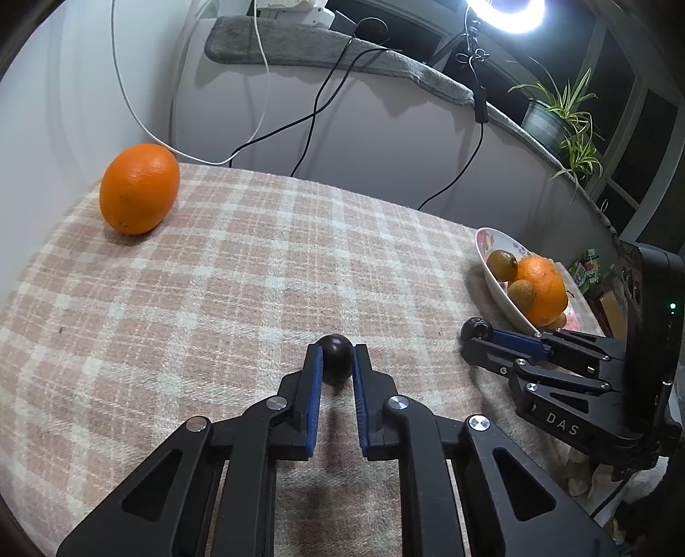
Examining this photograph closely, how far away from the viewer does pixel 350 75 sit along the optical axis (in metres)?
0.30

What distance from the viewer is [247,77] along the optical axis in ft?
0.93

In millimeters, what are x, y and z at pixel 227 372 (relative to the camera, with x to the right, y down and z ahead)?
(-54, 43, 116)

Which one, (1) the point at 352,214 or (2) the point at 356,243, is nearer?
(2) the point at 356,243

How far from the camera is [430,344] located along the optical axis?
171 millimetres

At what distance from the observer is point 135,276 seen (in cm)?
13.1

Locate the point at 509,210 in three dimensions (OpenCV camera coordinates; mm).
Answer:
(401, -174, 503)

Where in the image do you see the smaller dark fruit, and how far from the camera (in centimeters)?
(335, 351), 12.7 centimeters

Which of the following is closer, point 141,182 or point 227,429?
point 227,429

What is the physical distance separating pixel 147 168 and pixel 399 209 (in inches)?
10.34

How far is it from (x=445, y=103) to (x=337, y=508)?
503 millimetres

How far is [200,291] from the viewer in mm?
142

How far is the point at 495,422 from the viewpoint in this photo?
137 mm

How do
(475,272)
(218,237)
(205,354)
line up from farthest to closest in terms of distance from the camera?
(475,272) > (218,237) > (205,354)

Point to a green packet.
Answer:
(582,275)

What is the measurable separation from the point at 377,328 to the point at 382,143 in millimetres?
350

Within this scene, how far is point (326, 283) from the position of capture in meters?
0.18

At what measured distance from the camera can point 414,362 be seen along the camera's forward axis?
6.17 inches

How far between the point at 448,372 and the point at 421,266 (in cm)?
10.5
